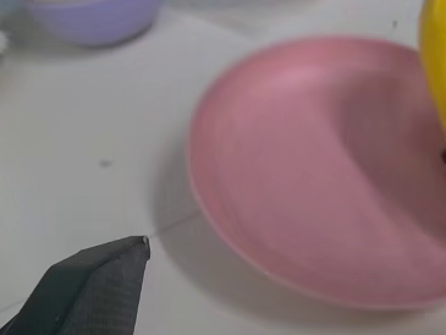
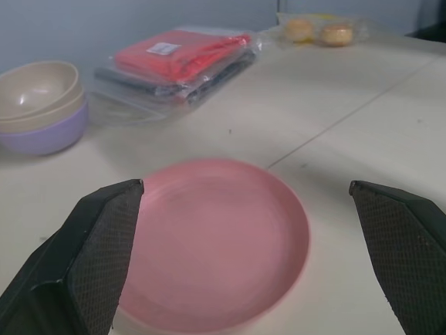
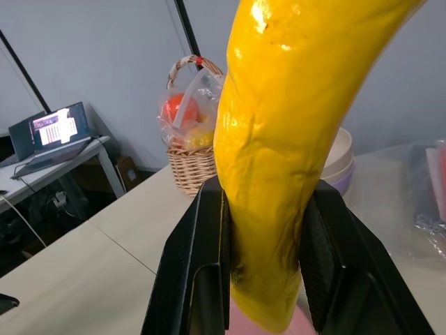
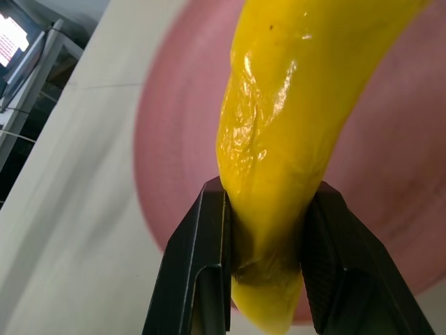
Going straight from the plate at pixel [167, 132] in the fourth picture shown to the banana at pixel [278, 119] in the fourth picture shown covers 142 millimeters.
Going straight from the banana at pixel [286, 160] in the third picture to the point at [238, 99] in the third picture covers 17 millimeters.
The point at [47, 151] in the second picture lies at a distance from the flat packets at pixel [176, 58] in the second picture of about 250 millimeters.
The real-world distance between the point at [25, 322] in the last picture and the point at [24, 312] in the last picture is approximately 13 millimeters.
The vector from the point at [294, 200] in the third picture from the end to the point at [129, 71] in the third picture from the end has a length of 384 millimeters.
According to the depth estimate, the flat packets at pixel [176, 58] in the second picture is 513 millimeters from the camera.
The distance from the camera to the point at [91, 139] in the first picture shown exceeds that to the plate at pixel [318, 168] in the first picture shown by 71 millimeters.
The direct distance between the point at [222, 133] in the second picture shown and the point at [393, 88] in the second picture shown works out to 308 millimeters.
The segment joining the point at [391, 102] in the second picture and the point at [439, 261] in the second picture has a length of 483 millimeters.
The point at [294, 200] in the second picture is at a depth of 305 millimeters.
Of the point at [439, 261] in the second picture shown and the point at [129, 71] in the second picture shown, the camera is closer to the point at [439, 261] in the second picture shown.
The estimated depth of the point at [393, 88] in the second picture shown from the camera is 514 millimeters.
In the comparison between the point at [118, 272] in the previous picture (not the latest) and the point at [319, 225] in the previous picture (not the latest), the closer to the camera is the point at [319, 225] in the previous picture (not the latest).
